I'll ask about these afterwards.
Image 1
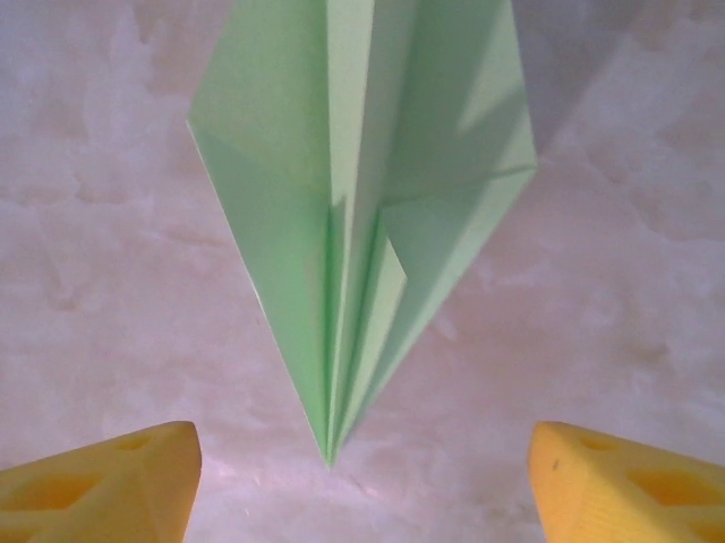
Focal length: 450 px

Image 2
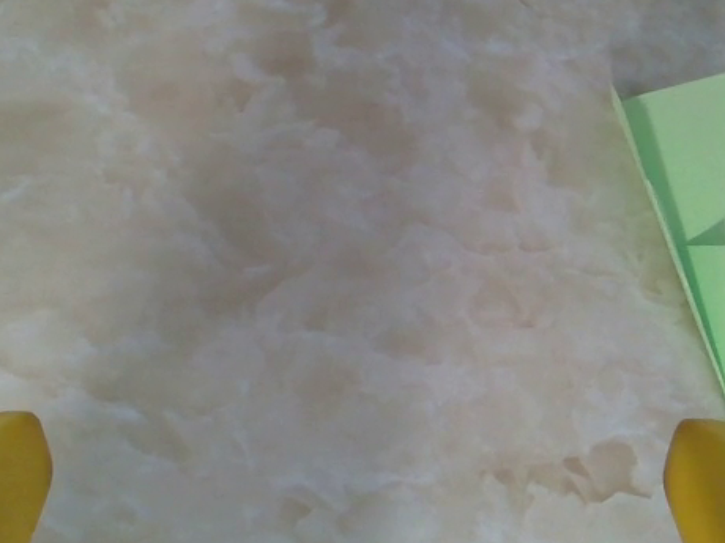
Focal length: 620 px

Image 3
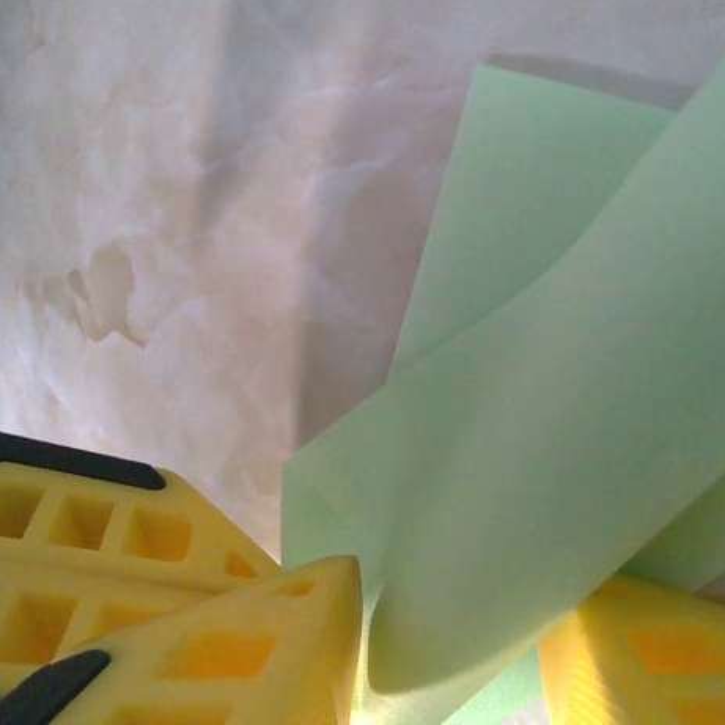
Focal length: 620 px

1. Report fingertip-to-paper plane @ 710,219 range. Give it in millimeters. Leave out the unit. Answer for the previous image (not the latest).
318
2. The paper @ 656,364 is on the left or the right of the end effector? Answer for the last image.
right
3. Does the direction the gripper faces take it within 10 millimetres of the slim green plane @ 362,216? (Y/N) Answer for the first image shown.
N
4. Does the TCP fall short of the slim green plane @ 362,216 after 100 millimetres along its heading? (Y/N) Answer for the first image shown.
N
